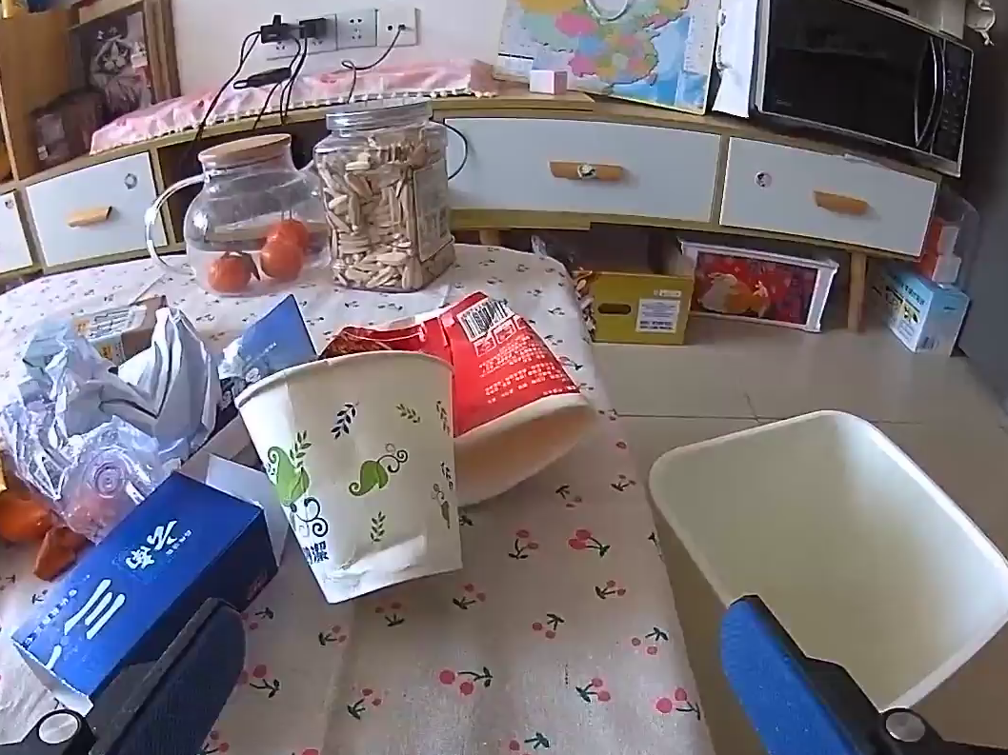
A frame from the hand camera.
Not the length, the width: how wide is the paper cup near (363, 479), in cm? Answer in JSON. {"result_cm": 6.8}
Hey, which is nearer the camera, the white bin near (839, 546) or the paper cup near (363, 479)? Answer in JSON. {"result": "paper cup"}
